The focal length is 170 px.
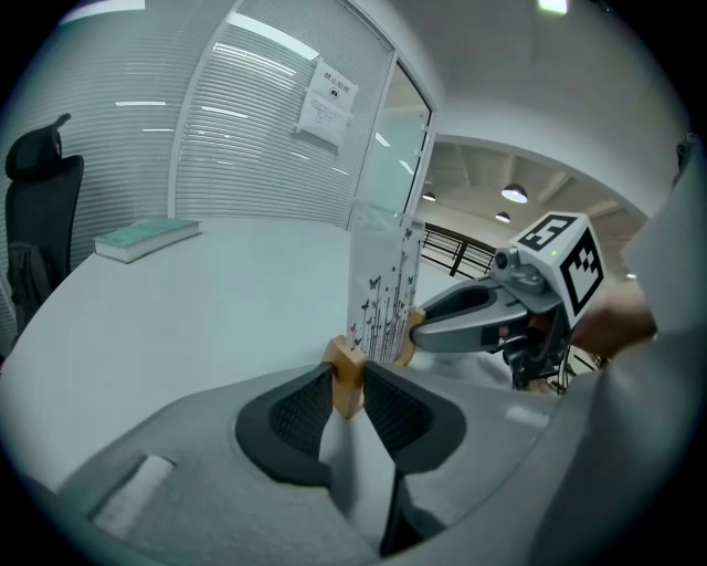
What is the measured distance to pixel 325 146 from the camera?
85.6 centimetres

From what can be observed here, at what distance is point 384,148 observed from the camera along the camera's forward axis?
1.262 m

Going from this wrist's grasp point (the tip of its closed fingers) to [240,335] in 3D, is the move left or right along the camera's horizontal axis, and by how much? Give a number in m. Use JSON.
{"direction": "left", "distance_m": 0.129}

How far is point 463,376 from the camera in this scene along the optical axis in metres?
0.174

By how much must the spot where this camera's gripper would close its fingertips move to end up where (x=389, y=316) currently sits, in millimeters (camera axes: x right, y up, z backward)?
(20, 26, -14)

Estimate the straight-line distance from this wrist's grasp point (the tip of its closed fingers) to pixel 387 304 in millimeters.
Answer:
41

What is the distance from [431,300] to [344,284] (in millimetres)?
179

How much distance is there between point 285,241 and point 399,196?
1.703 m

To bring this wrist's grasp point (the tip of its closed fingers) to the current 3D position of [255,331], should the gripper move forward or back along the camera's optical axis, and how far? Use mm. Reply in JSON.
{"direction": "forward", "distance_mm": 58}

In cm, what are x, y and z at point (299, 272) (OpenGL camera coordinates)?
(-10.5, 1.8, -32.4)

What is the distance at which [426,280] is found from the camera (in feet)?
1.615

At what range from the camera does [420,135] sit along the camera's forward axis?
154.5cm

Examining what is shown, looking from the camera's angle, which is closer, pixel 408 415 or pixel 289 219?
pixel 408 415

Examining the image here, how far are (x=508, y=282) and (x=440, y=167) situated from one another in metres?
5.346

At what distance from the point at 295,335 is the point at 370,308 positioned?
4.34 inches

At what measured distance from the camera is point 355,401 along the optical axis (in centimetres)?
11.3

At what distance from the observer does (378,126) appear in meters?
1.045

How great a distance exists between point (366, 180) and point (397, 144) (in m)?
0.627

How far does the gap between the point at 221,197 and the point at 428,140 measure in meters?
2.306

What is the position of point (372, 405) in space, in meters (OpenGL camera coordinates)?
(0.013, -0.081, -0.094)

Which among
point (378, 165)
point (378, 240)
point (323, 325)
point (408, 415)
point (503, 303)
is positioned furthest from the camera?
point (378, 165)

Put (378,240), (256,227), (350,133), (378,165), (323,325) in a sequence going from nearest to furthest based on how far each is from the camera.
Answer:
1. (378,240)
2. (323,325)
3. (256,227)
4. (350,133)
5. (378,165)

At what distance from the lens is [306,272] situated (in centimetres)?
33.2

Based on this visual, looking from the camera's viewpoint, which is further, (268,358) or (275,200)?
(275,200)

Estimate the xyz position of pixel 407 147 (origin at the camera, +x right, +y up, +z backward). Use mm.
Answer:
(591, 1454, -1480)

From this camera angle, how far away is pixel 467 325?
0.389ft

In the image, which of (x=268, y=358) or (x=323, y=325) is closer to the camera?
(x=268, y=358)
